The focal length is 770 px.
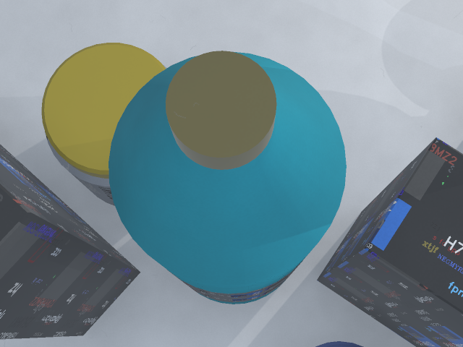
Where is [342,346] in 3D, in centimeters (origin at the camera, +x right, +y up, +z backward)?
(6.5, -10.2, -45.2)

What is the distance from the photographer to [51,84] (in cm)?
42.3

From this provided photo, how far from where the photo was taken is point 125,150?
0.269m

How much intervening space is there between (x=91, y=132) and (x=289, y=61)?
17.6 cm

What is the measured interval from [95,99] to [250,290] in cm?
14.5

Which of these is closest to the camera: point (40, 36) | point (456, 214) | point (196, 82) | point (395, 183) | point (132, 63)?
point (196, 82)

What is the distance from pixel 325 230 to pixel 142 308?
0.831 feet

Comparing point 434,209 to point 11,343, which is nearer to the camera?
point 434,209

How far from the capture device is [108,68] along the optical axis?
424mm

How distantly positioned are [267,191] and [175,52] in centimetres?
31.6

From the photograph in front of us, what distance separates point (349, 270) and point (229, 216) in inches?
5.93

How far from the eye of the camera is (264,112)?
20.7 centimetres

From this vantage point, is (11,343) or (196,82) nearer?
(196,82)

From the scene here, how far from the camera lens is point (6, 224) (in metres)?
0.245

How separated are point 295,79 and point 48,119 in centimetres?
18.5

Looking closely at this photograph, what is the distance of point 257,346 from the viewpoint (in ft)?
1.634

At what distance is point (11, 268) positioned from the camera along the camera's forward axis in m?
0.271

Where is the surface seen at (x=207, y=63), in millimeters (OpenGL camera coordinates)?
(-7, 30, -210)

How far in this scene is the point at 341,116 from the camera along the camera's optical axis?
527 mm

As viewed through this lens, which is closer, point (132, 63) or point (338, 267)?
point (338, 267)

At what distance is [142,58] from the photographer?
42.5 centimetres

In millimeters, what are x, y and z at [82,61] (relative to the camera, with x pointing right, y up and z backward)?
(-82, 62, -425)

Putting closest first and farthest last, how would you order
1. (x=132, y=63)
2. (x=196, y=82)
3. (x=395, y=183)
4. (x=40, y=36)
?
(x=196, y=82) < (x=395, y=183) < (x=132, y=63) < (x=40, y=36)
